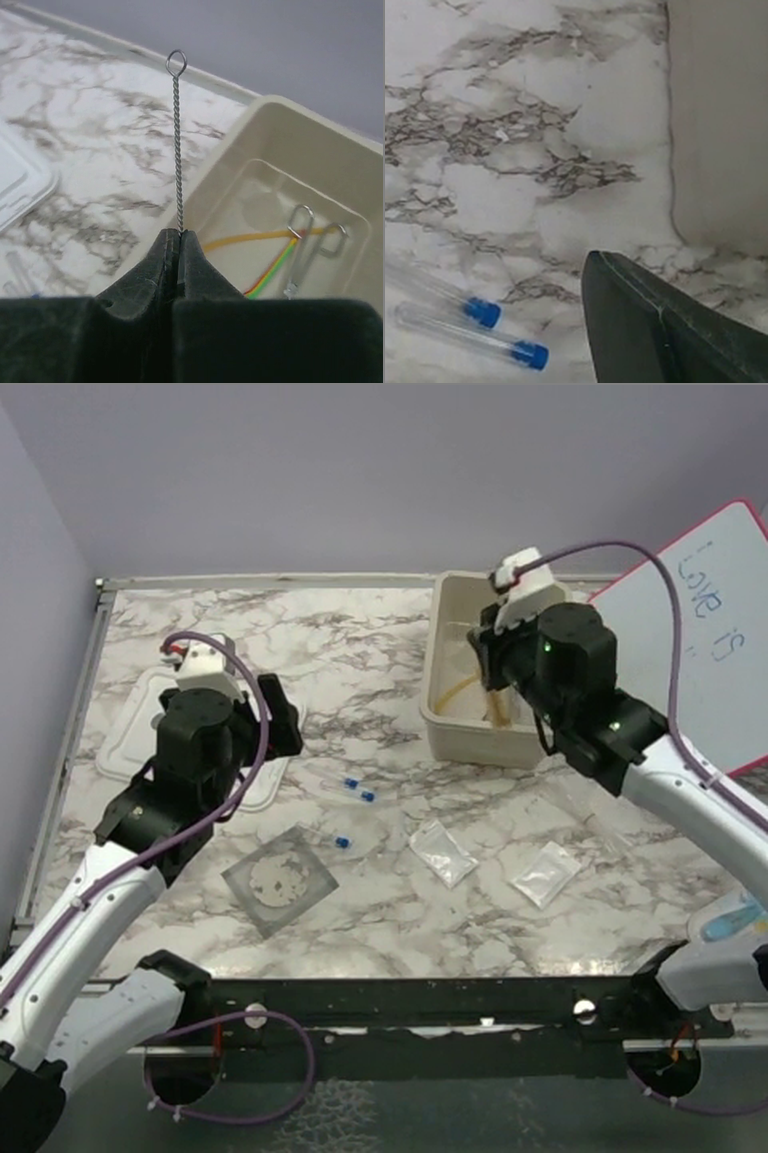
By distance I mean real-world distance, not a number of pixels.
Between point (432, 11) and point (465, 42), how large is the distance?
0.03 m

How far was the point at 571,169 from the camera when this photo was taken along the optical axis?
0.44 meters

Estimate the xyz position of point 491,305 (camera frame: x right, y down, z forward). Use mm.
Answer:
(-46, 60, 385)

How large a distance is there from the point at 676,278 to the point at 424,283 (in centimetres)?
15.6

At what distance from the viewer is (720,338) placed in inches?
4.06

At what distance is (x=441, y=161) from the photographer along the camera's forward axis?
1.336 ft

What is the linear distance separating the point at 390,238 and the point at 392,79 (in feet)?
0.31

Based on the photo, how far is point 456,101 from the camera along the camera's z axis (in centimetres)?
42.3

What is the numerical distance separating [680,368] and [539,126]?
0.35m

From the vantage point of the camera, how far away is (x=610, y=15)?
0.49 metres

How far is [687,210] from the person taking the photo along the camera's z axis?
17.43 inches

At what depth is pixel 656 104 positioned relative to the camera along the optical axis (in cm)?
48.6

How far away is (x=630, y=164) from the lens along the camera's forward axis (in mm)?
463

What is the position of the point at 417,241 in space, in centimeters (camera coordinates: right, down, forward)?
(-8.7, 2.7, 38.7)

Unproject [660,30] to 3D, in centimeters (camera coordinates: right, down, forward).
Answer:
(5.3, -10.8, 50.6)

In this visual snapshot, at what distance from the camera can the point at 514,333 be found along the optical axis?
0.40 metres

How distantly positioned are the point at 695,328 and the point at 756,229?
1.030 feet

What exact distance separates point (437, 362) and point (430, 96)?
15.2cm
